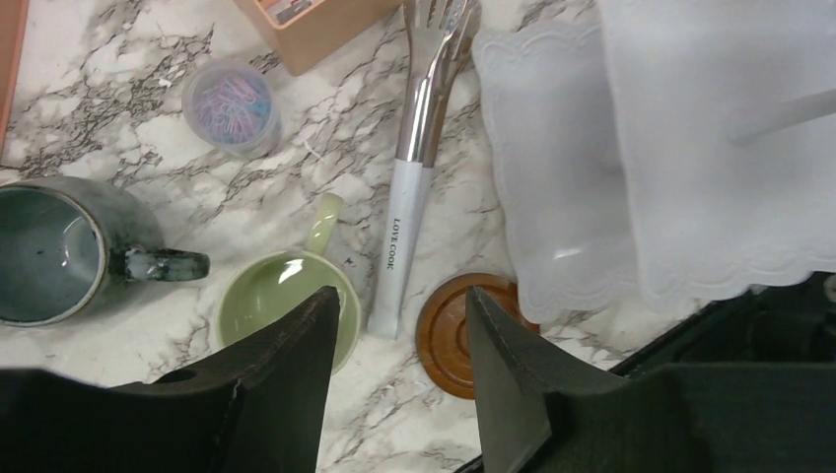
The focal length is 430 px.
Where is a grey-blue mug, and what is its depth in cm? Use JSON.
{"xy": [82, 245], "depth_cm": 30.9}
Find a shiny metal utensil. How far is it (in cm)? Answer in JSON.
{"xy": [443, 20], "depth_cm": 32.2}
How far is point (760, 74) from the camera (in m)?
0.260
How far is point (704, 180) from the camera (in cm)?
25.4
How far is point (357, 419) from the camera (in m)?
0.361
